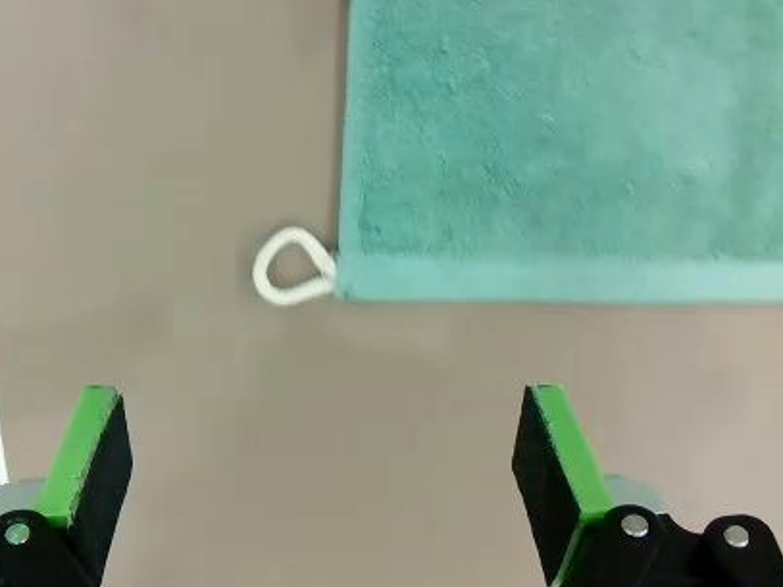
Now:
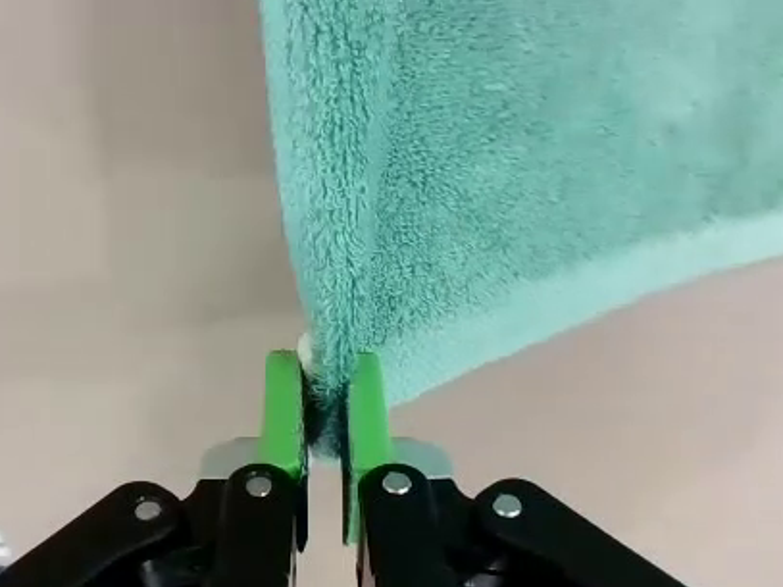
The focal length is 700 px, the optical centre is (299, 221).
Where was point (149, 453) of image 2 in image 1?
[199, 486]
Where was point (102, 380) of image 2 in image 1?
[173, 408]
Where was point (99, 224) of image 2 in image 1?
[204, 260]
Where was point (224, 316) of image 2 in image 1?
[296, 356]
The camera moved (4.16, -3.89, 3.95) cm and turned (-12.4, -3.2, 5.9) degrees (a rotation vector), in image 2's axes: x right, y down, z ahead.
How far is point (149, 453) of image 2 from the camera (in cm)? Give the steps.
Match in image 1: (199, 486)
Lens distortion: too large to triangulate
Depth: about 26.0 cm
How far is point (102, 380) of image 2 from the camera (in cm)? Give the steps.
Match in image 1: (173, 408)
Lens distortion: too large to triangulate
Depth: about 24.3 cm
